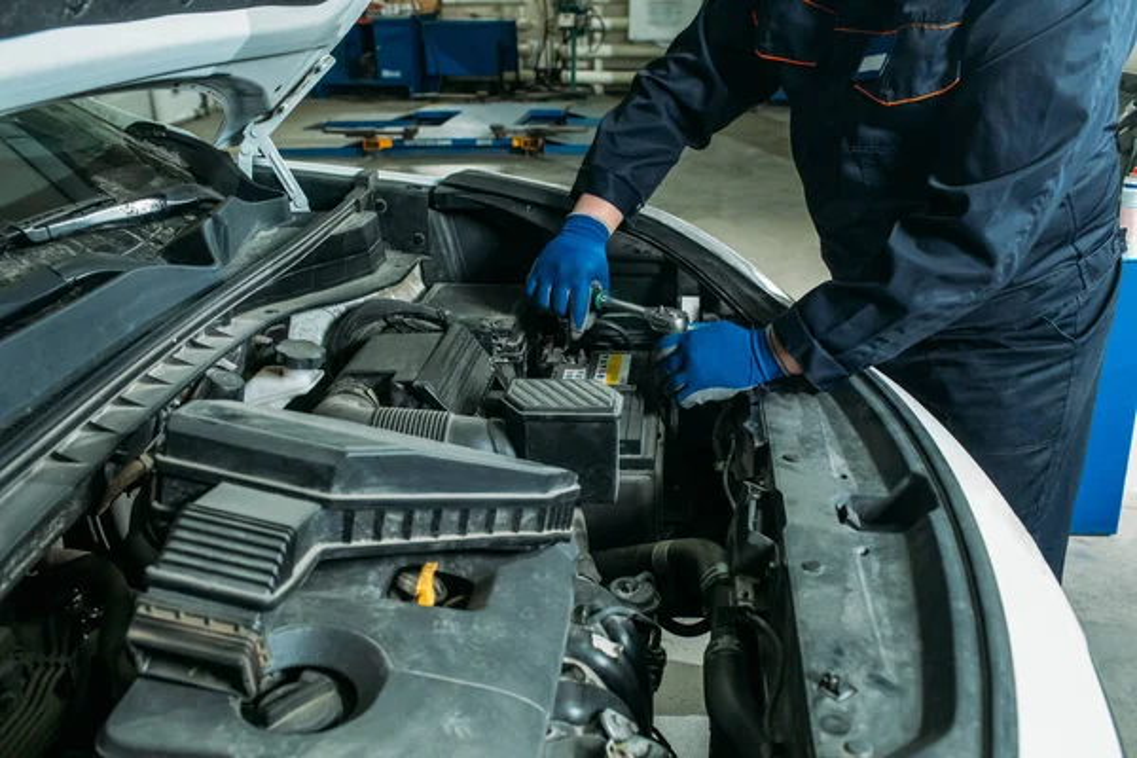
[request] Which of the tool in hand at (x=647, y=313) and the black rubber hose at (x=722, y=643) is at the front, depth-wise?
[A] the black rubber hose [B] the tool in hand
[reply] [A] the black rubber hose
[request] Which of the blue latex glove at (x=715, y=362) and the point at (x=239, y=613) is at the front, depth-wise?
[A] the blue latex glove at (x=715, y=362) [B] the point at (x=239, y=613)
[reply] [B] the point at (x=239, y=613)
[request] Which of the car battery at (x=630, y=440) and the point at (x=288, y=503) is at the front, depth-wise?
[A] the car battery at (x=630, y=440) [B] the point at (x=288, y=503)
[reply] [B] the point at (x=288, y=503)
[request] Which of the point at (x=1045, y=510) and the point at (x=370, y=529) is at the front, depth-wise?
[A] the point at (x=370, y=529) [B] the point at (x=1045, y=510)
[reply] [A] the point at (x=370, y=529)
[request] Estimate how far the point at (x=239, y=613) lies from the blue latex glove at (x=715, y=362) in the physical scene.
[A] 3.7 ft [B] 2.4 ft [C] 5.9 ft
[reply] [B] 2.4 ft
